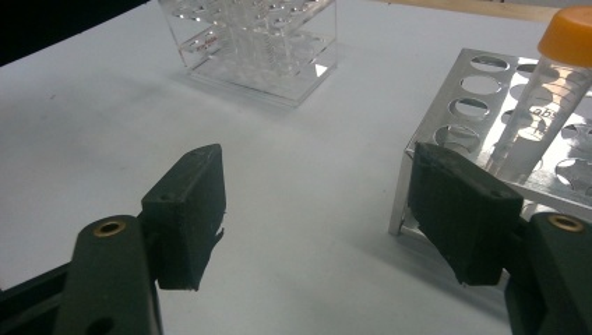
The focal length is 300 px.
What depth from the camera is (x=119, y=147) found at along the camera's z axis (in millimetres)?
274

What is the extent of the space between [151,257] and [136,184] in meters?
0.200

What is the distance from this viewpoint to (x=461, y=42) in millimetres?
331

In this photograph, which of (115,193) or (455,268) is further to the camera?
(115,193)

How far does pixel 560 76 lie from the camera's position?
0.096 meters

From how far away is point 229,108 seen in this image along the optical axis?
0.297 m

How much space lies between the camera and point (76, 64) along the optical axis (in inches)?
15.69

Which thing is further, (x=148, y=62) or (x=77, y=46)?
(x=77, y=46)

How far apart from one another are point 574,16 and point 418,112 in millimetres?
175

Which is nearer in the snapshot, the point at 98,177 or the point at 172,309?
the point at 172,309

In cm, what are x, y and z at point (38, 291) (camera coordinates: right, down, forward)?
(-5.1, 2.5, 6.0)

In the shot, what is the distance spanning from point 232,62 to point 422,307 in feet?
0.863

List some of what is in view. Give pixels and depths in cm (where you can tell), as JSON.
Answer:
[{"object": "clear plastic rack", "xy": [259, 42]}, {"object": "metal perforated rack", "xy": [489, 119], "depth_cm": 14.2}]

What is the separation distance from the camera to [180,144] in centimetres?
26.8

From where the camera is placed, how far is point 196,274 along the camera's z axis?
7.6 cm

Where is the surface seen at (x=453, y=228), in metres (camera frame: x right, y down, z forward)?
(0.043, 0.017, 0.082)

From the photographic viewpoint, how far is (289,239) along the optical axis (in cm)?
19.4

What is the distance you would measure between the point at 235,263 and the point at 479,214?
0.488ft
